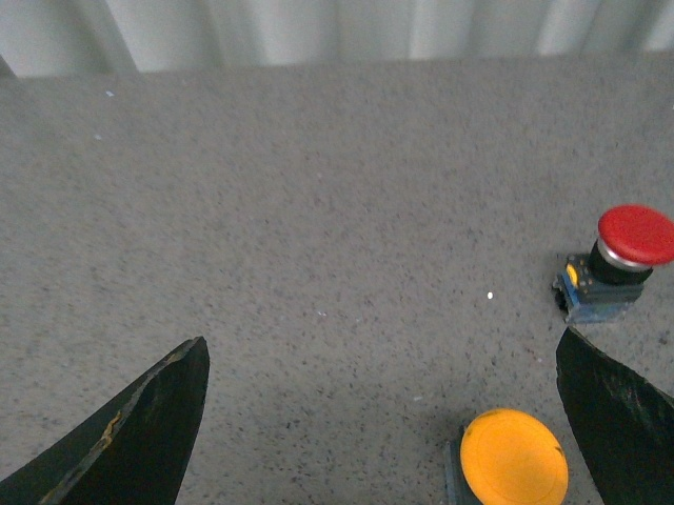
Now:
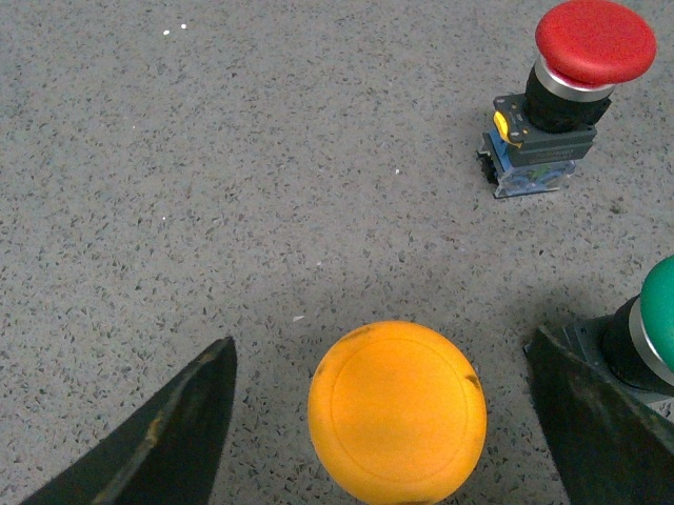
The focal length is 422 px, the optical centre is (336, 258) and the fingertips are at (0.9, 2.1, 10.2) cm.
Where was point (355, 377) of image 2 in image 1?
[492, 441]
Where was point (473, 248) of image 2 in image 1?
[548, 360]
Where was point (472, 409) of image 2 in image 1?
[559, 467]
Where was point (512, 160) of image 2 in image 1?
[579, 299]
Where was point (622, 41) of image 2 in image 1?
[660, 238]
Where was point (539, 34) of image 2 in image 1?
[600, 225]
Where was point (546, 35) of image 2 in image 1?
[605, 227]
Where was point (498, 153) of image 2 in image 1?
[569, 291]
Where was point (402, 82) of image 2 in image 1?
[494, 226]
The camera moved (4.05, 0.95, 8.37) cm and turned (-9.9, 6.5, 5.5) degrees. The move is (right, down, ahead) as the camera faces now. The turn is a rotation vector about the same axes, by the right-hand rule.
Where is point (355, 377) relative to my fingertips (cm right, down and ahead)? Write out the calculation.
Match in image 1: (492, 441)
Lens distortion: small
Corrected for the turn = (492, 441) rotated by (9.9, -6.5, -5.5) degrees = (445, 343)
Parallax in x = 445 - 355 = 90 px
Pixels from centre = 445 - 336 = 109 px
Depth = (focal length × move right - pixels from centre × move ahead) / parallax = (422 × 4.05 - 109 × 8.37) / 90 = (1709.1 - 912.33) / 90 = 796.77 / 90 = 8.9 cm
Right of the camera = (x - centre x) × depth / focal length = (355 - 336) × 8.9 / 422 = 0.4 cm
Down from the camera = (y - centre y) × depth / focal length = (377 - 258) × 8.9 / 422 = 2.5 cm
Offset = (right, down, depth) - fingertips = (0.4, 2.5, 8.9) - (0.9, 2.1, 10.2) = (-0.5, 0.4, -1.3) cm
Between the fingers? yes
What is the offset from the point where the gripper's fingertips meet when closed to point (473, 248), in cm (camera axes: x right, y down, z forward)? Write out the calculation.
Match in image 1: (548, 360)
Lens distortion: small, but there's too little parallax to triangulate reliably
Depth by eye ≈ 18.8 cm
Right of the camera = (x - centre x) × depth / focal length = (473 - 336) × 18.8 / 422 = 6.1 cm
Down from the camera = (y - centre y) × depth / focal length = (248 - 258) × 18.8 / 422 = -0.4 cm
Offset = (right, down, depth) - fingertips = (6.1, -0.4, 18.8) - (0.9, 2.1, 10.2) = (5.2, -2.5, 8.6) cm
Between the fingers? no
